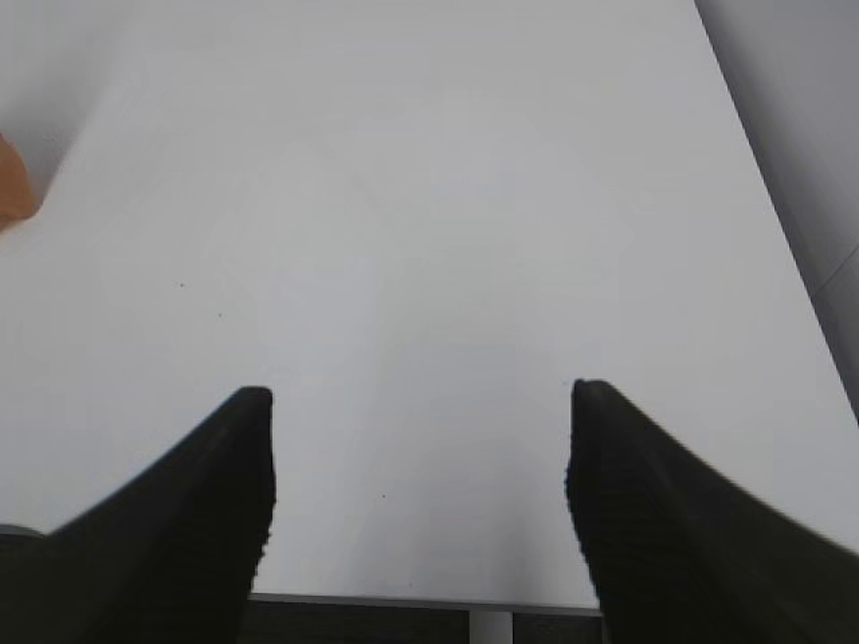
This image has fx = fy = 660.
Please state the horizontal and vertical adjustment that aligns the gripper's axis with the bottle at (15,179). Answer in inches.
It's 9.5 in left and 1.1 in down.
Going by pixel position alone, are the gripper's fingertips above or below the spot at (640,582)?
In the picture, the gripper's fingertips are above the spot at (640,582).
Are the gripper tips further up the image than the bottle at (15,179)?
No.
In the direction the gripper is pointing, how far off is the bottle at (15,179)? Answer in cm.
30.1 cm in the pointing direction.
